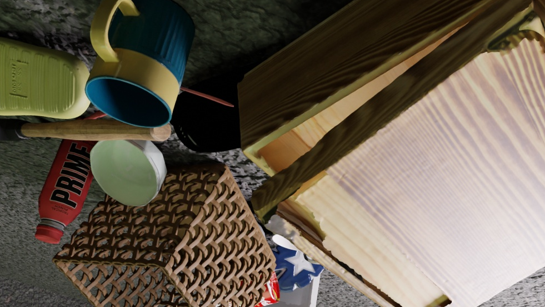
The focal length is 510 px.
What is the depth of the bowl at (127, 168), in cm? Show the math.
Opposite edges: (91, 170), (166, 170)
True size ≈ 11.6 cm
Size in pixels = 166 - 91 = 75 px
Distance from the camera = focal length · true size / size in pixels = 510 · 11.6 / 75 = 78.9 cm
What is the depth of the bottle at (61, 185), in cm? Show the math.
Opposite edges: (85, 140), (45, 242)
True size ≈ 16.8 cm
Size in pixels = √((85 - 45)² + (242 - 140)²) = 110 px
Distance from the camera = focal length · true size / size in pixels = 510 · 16.8 / 110 = 77.9 cm
